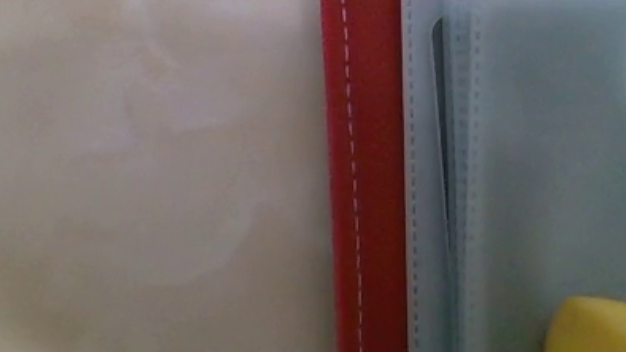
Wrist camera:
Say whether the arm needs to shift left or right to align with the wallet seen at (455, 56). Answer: right
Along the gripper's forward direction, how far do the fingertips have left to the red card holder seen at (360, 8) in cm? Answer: 2.5
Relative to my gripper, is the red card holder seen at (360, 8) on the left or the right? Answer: right
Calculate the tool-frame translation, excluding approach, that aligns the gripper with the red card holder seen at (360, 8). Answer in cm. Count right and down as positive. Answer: [1.9, -4.1]
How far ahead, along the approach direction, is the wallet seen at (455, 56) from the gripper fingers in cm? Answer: 1.6
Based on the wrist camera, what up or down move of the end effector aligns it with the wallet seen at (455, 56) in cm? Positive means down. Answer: -3.7
